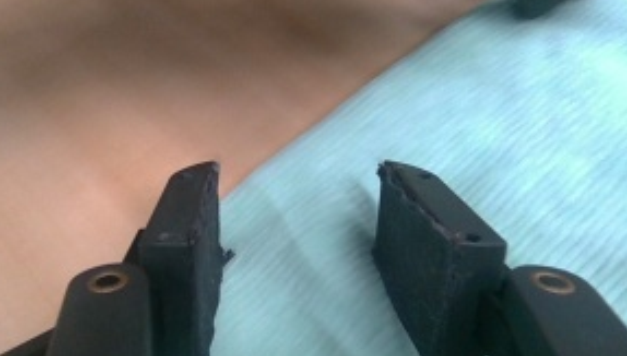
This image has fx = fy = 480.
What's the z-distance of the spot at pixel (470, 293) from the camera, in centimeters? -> Around 7.4 cm.
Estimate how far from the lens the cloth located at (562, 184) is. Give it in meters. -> Around 0.125 m.
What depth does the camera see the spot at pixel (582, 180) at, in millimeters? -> Around 126 mm.
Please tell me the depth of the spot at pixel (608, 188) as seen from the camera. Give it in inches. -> Around 4.9 in.
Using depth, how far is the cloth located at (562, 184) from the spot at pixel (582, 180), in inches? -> Around 0.2 in.
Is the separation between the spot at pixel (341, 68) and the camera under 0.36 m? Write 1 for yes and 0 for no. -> 1
